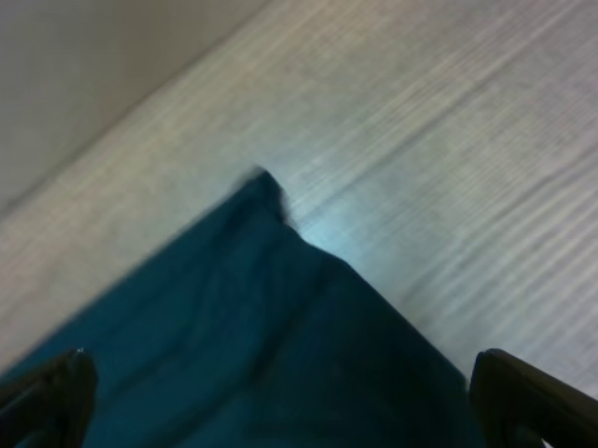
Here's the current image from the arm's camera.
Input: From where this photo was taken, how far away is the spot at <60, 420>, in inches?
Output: About 3.1in.
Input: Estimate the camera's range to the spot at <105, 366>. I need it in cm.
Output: 30.5cm from the camera.
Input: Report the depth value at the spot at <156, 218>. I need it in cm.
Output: It's 32.4cm away.
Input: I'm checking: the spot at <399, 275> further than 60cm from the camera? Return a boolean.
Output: False
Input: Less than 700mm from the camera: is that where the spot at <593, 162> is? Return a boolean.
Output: True
